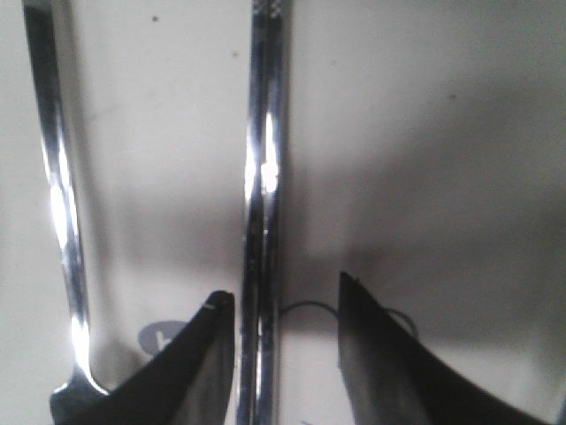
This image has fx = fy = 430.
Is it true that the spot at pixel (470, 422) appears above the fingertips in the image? No.
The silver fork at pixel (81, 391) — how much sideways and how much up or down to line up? Shift it 6.4 centimetres left and 3.1 centimetres down.
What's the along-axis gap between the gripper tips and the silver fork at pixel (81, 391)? That'd be 0.7 centimetres.
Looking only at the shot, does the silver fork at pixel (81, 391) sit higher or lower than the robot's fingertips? The silver fork at pixel (81, 391) is lower in the shot.
